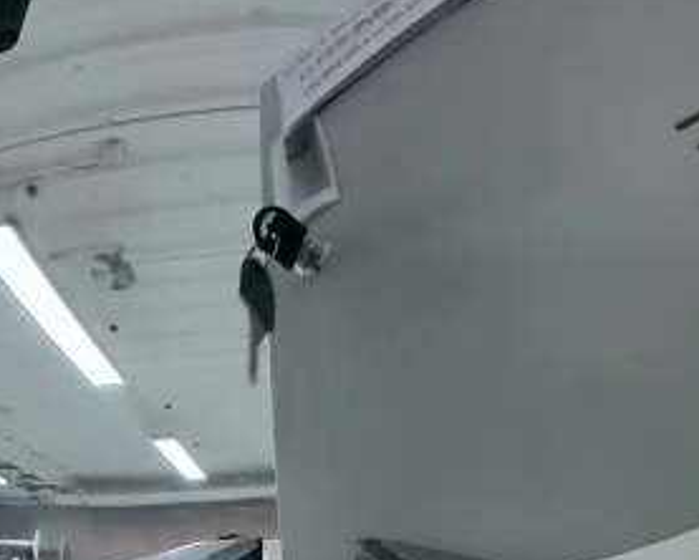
depth reading for point <61, 409>	2.70 meters.
depth reading for point <127, 480>	3.87 meters.
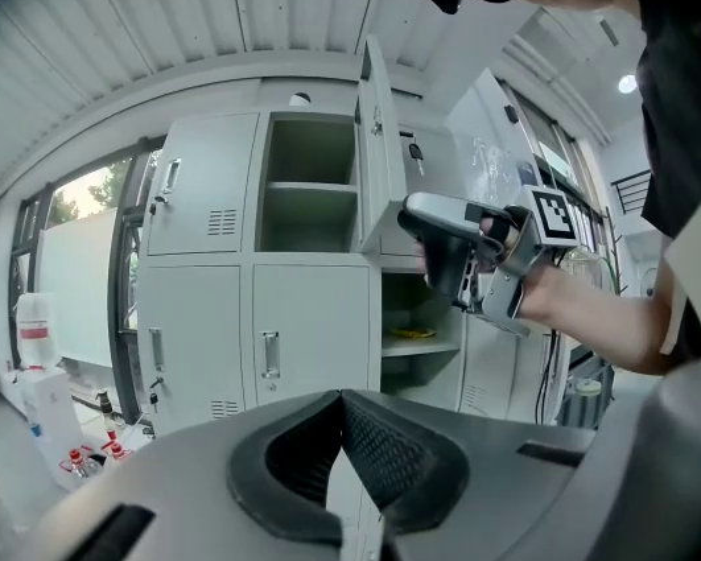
depth reading for point <437, 287>	0.24 meters.
depth reading for point <305, 139>	0.56 meters.
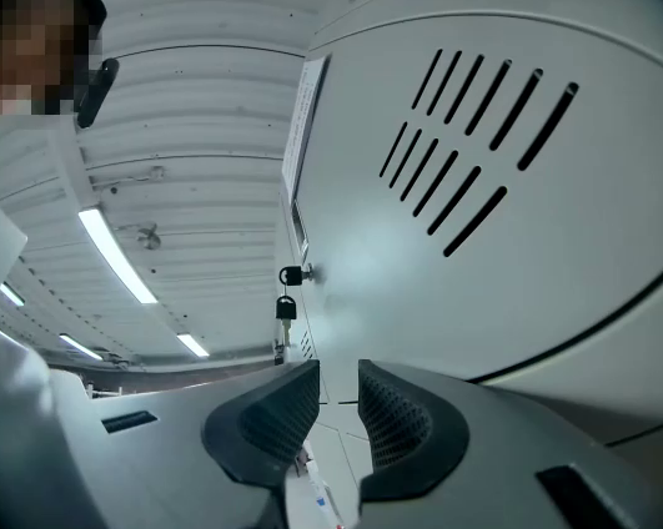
depth reading for point <388, 120>	0.08 meters.
depth reading for point <189, 376>	3.41 meters.
